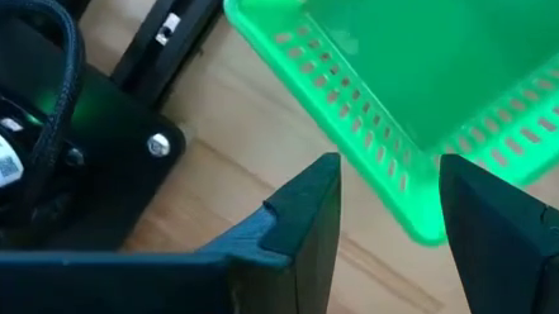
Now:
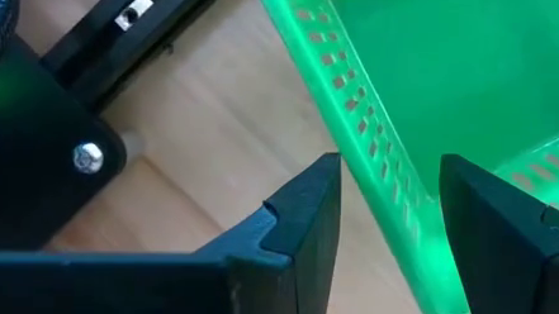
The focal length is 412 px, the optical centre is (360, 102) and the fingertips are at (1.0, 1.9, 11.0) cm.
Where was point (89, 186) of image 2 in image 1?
[163, 167]
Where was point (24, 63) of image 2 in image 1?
[100, 84]
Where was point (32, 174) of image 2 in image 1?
[122, 164]
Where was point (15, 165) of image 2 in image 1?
[109, 160]
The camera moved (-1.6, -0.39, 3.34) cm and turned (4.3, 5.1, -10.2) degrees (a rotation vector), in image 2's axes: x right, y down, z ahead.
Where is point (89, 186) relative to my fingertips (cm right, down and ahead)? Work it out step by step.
In image 1: (163, 167)
Lens distortion: small
Without the rotation = (163, 167) rotated by (-4.3, -5.1, 10.2) degrees = (101, 161)
Shift in y = 161 - 186 = -25 px
Pixels from centre = 161 - 102 = 59 px
Depth = (focal length * move down - pixels from centre * move ahead) / shift = (412 * (-0.39) - 59 * 3.34) / (-25) = (-160.68 - 197.06) / (-25) = -357.74 / (-25) = 14.3 cm
Right of the camera = (x - centre x) * depth / focal length = (89 - 360) * 14.3 / 412 = -9.4 cm
Down from the camera = (y - centre y) * depth / focal length = (186 - 102) * 14.3 / 412 = 2.9 cm
From the fingertips = (right, down, depth) - fingertips = (-9.4, 2.9, 14.3) - (1.0, 1.9, 11.0) = (-10.4, 1.0, 3.3) cm
Between the fingers? no
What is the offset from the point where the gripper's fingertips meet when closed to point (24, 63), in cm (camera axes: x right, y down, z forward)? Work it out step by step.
In image 1: (100, 84)
Lens distortion: small
Without the rotation = (100, 84) rotated by (-4.3, -5.1, 10.2) degrees = (52, 63)
Shift in x = 52 - 24 = 28 px
Pixels from centre = 52 - 360 = -308 px
Depth = (focal length * move right - pixels from centre * move ahead) / shift = (412 * (-1.6) - (-308) * 3.34) / 28 = (-659.2 - (-1028.72)) / 28 = 369.52 / 28 = 13.2 cm
Right of the camera = (x - centre x) * depth / focal length = (24 - 360) * 13.2 / 412 = -10.8 cm
Down from the camera = (y - centre y) * depth / focal length = (63 - 102) * 13.2 / 412 = -1.2 cm
From the fingertips = (right, down, depth) - fingertips = (-10.8, -1.2, 13.2) - (1.0, 1.9, 11.0) = (-11.8, -3.1, 2.2) cm
Between the fingers? no
